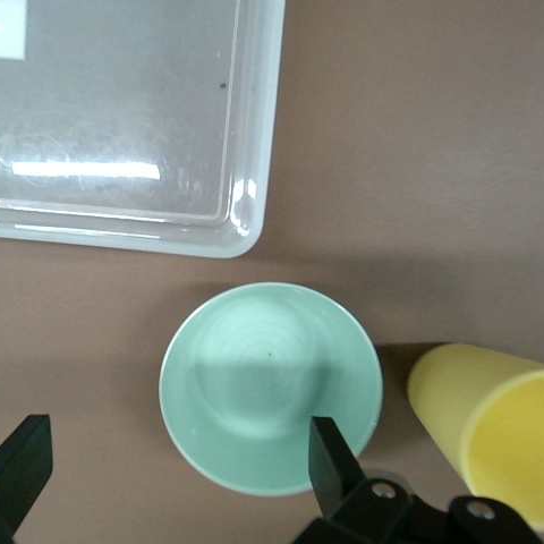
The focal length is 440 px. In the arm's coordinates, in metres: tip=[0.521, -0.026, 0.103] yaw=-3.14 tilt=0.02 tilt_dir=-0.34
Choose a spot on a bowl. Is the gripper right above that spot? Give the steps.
Bowl: at (261, 375)
Where the gripper would land: (195, 361)
Offset right in the picture: about 0.042 m
Offset up in the picture: about -0.011 m
Picture right, in the arm's axes = (cos(yaw), sin(yaw)) = (cos(-3.14), sin(-3.14)) = (-1.000, -0.002)
Picture up, in the arm's axes = (-sin(yaw), cos(yaw)) = (0.002, -1.000)
Move = offset right * picture right + offset up * picture up = 0.042 * (-1.000, -0.002) + (-0.011) * (0.002, -1.000) = (-0.042, 0.011) m
Goal = tip + move = (0.521, -0.026) + (-0.042, 0.011) = (0.479, -0.015) m
Distance to move = sqrt((-0.042)^2 + 0.011^2) = 0.043 m
Lined up (within 0.02 m)? 0.043 >= 0.02, so no
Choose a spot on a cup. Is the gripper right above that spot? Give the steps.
Cup: at (499, 436)
Where the gripper would land: (195, 361)
Offset right in the picture: about 0.168 m
Offset up in the picture: about -0.033 m
Picture right, in the arm's axes = (cos(yaw), sin(yaw)) = (cos(-3.14), sin(-3.14)) = (-1.000, -0.002)
Picture up, in the arm's axes = (-sin(yaw), cos(yaw)) = (0.002, -1.000)
Move = offset right * picture right + offset up * picture up = 0.168 * (-1.000, -0.002) + (-0.033) * (0.002, -1.000) = (-0.168, 0.033) m
Goal = tip + move = (0.521, -0.026) + (-0.168, 0.033) = (0.353, 0.007) m
Distance to move = sqrt((-0.168)^2 + 0.033^2) = 0.171 m
Lined up (within 0.02 m)? 0.171 >= 0.02, so no
